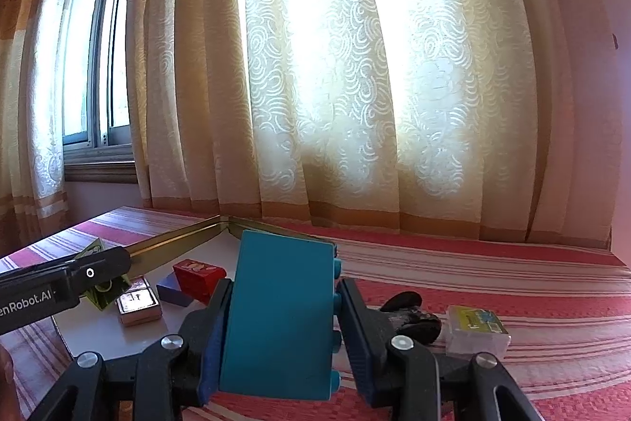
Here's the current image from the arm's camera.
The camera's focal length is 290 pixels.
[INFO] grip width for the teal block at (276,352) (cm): 3.7
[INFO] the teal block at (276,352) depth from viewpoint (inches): 3.6
